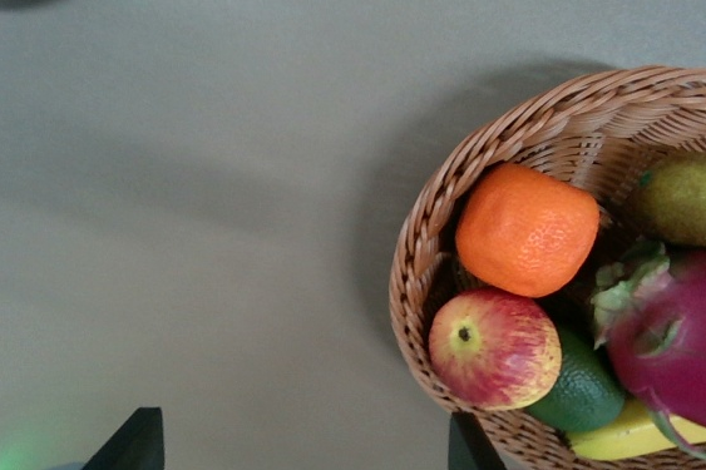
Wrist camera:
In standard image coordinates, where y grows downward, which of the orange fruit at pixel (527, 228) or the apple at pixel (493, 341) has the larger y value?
the apple
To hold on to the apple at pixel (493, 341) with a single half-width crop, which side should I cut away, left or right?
left
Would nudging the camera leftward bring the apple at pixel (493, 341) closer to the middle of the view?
no
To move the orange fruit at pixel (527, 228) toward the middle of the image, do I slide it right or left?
left
